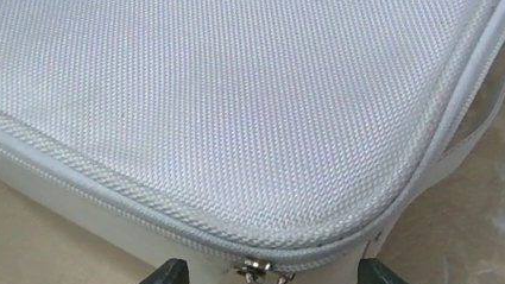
### Project the fingertip-to-kit vector onto the approach axis: how long is it?
(A) 2.0 in
(B) 1.1 in
(A) 2.0 in

### left or right for the kit
(A) left
(B) right
(A) left

